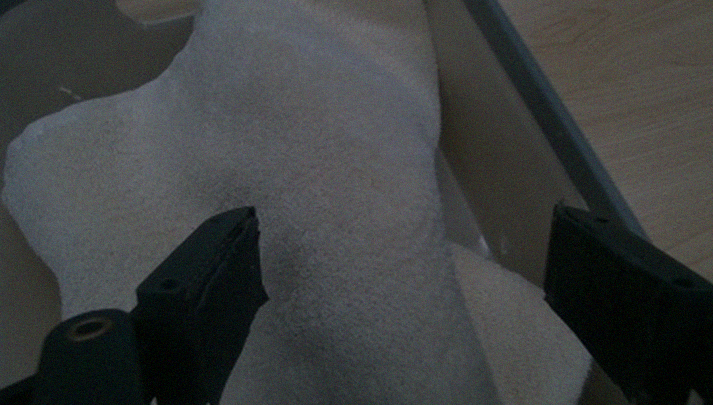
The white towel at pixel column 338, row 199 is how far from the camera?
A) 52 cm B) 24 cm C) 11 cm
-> C
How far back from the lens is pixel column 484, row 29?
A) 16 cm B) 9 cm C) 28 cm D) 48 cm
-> A
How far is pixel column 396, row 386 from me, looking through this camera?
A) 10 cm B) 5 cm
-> A
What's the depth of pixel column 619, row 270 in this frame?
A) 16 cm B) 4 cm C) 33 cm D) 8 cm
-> D
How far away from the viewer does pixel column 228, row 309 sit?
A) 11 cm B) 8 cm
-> B
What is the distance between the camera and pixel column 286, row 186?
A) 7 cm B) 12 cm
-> B
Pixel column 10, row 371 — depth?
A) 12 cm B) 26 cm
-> A
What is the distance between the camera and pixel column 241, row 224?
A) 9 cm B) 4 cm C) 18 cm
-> A
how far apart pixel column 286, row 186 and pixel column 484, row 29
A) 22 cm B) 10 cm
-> B
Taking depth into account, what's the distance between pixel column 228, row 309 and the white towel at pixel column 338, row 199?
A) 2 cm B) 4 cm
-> B
